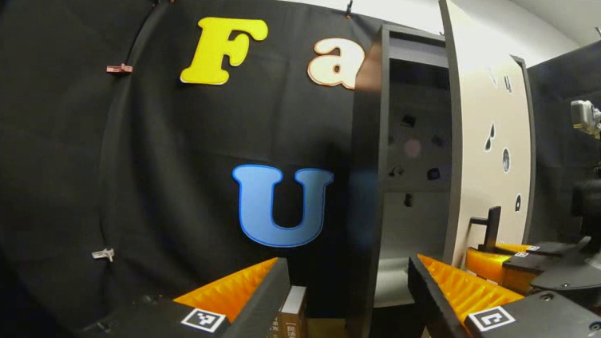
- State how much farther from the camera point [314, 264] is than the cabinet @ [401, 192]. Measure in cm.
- From the camera, point [314, 264] is more distant than the cabinet @ [401, 192] by 13.1 cm.
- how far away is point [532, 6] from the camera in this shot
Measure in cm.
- Seen from the camera, point [532, 6] lies at a depth of 106.7 cm.
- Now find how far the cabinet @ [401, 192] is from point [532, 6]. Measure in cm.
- The 3D distance between point [532, 6] and the cabinet @ [401, 192] comes to 238.9 cm.
